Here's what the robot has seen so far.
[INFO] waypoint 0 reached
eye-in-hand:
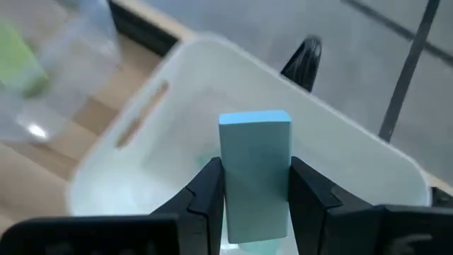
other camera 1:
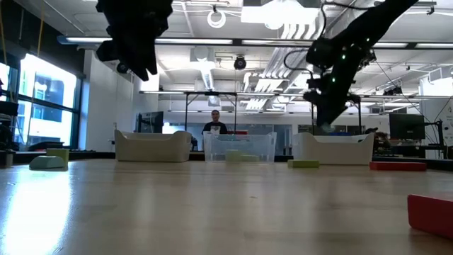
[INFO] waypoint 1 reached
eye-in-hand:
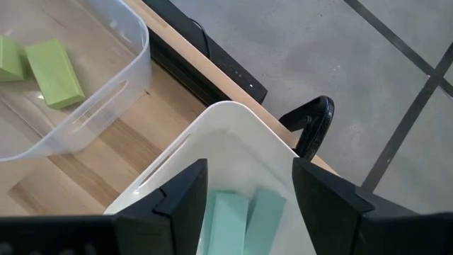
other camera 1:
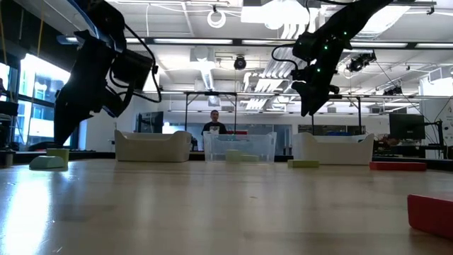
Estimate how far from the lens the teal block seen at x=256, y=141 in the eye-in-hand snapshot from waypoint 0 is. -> 8.8 centimeters
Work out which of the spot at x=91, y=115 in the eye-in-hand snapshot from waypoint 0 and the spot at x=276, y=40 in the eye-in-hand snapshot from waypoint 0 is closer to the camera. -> the spot at x=91, y=115 in the eye-in-hand snapshot from waypoint 0
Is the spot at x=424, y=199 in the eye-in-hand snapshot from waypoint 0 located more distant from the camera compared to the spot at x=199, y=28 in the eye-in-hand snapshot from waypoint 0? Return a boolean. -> false
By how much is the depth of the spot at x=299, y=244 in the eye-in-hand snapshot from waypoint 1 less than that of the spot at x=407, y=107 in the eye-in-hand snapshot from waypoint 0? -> 103.4 centimeters
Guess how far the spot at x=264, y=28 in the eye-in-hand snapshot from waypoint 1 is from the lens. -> 126.5 centimeters
